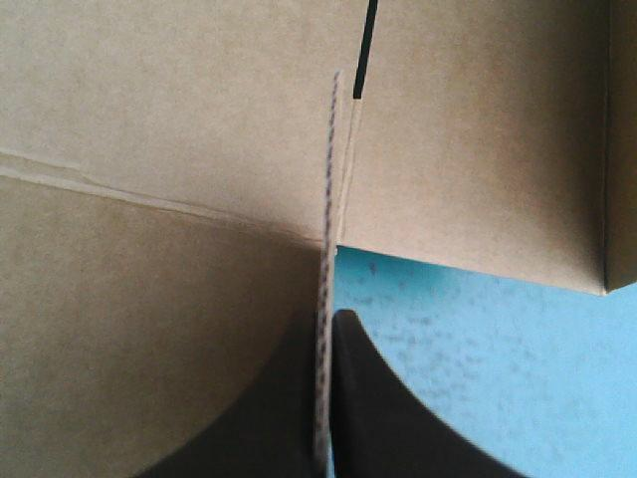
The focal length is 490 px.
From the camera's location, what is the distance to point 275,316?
8.01 inches

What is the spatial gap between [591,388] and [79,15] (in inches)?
11.61

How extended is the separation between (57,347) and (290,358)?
122 millimetres

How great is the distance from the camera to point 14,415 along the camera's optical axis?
6.48 inches

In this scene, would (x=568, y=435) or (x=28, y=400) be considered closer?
(x=28, y=400)

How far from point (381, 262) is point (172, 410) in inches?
4.17

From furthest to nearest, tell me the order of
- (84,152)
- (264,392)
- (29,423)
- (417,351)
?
(417,351), (84,152), (29,423), (264,392)

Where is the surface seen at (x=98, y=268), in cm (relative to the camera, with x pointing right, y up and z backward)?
(-8.2, -2.0, -18.6)

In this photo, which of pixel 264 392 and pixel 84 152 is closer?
pixel 264 392

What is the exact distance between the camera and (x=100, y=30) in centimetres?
20.2

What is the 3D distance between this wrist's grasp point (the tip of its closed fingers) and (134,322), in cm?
9.6

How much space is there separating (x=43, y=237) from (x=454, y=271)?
17.7cm

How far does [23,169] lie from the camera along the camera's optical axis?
185 mm

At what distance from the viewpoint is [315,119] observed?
0.726 feet

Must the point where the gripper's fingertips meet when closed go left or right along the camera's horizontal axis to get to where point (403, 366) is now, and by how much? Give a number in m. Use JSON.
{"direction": "right", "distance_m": 0.037}

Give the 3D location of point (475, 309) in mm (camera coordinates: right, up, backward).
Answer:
(76, -45, -238)

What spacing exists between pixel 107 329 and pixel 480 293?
0.167m

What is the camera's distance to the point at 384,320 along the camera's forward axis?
0.220 meters

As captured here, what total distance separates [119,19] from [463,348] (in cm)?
20.9

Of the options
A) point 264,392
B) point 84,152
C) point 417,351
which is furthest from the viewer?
point 417,351

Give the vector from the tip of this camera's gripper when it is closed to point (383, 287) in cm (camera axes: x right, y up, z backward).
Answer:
(2.9, 0.0, -10.1)

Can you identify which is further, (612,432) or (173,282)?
(612,432)

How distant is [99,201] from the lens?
19.1 cm

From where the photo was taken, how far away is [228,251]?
202 millimetres

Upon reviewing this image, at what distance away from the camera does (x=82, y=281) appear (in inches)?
7.24

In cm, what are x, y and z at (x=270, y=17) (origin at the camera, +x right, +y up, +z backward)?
(-2.1, 9.0, -22.5)

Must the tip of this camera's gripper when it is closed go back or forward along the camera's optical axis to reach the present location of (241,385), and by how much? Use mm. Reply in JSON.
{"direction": "forward", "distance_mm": 72}
